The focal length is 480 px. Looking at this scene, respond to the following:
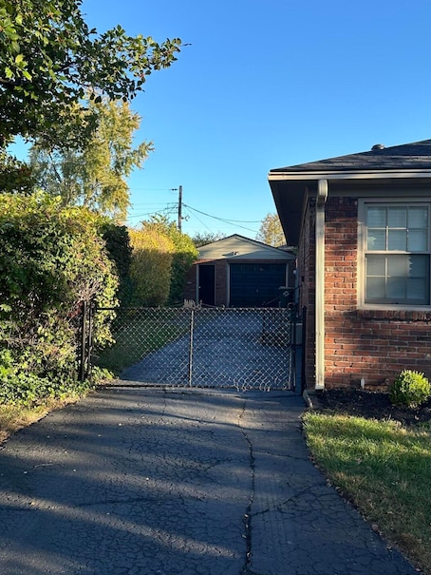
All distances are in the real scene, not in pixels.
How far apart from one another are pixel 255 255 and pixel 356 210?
15.7 m

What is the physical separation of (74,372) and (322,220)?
4.01 m

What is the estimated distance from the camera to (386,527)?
3199 millimetres

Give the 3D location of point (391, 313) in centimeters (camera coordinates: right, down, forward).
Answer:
(232, 33, 633)

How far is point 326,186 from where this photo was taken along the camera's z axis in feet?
20.4

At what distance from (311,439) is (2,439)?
122 inches

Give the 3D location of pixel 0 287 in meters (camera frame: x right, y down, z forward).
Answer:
(-2.53, 0.00, 5.63)

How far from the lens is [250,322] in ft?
55.8

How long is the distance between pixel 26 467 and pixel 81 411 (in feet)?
5.55

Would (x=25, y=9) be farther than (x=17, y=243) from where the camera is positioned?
No

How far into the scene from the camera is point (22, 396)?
19.7 feet

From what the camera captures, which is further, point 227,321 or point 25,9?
point 227,321

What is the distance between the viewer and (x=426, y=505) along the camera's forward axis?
3.45 meters

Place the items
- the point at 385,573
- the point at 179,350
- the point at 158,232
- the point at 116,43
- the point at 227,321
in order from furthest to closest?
the point at 158,232
the point at 227,321
the point at 179,350
the point at 116,43
the point at 385,573

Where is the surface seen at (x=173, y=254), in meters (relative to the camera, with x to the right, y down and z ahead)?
(-1.81, -1.44, 20.47)

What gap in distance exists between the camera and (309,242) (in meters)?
7.06

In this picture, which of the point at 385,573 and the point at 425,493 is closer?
the point at 385,573

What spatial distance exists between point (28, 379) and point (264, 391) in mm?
3239

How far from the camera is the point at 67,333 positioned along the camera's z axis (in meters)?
6.53

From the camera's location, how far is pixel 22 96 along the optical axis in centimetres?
427

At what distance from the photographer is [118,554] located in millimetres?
2960

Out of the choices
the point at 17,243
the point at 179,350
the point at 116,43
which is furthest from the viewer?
the point at 179,350

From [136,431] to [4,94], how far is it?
11.9ft
